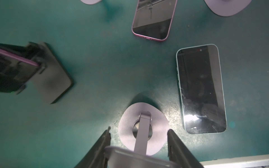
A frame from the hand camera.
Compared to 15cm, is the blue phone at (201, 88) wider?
no
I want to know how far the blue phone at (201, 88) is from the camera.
17.0cm
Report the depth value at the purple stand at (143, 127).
13.2cm
